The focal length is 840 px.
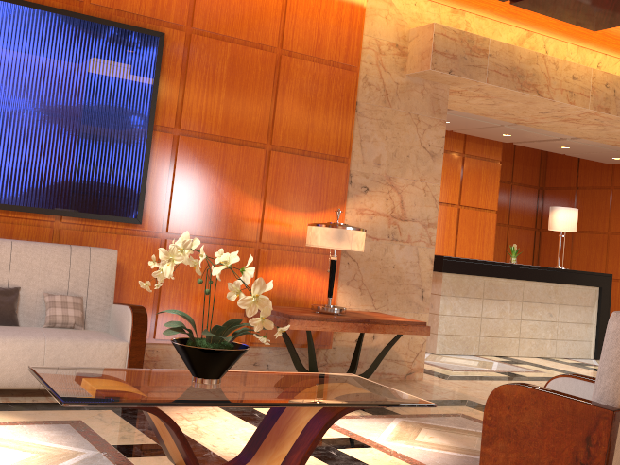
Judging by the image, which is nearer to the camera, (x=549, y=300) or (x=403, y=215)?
(x=403, y=215)

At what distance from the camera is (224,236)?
6.63 m

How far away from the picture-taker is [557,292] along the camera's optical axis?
10.8 meters

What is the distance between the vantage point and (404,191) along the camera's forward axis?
7567mm

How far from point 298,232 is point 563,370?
4.32 m

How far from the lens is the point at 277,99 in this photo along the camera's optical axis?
6.82 meters

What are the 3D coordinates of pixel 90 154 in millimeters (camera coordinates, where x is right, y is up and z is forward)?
(-1577, 561, 6009)

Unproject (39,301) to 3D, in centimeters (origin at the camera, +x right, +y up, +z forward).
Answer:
(-179, -45, 561)

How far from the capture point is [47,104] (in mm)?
5844

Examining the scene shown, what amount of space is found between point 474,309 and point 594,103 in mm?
3013

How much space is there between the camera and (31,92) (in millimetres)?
5785

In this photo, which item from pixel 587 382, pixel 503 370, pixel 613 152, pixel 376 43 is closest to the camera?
pixel 587 382

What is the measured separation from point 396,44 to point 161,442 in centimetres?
484

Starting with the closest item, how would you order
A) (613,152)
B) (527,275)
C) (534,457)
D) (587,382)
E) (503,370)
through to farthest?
(534,457), (587,382), (503,370), (527,275), (613,152)

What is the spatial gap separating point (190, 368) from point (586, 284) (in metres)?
8.54

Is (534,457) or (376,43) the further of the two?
(376,43)

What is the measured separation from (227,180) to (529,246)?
10.5 meters

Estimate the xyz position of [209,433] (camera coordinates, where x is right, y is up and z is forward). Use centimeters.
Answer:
(-56, -112, 481)

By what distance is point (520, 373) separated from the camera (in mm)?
8908

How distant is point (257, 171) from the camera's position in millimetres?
6754

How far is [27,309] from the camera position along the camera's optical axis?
5.57 m

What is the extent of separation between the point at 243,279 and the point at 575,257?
12776mm
